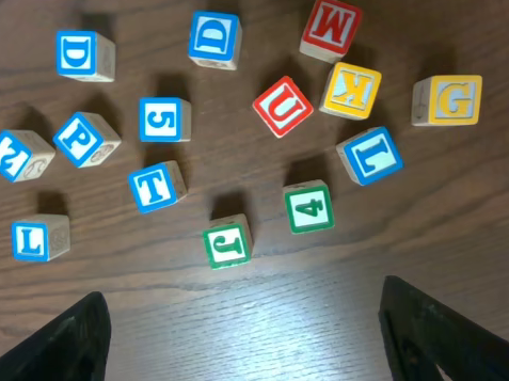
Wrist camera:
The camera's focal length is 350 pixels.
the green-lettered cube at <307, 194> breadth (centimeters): 3
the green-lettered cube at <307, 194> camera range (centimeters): 23
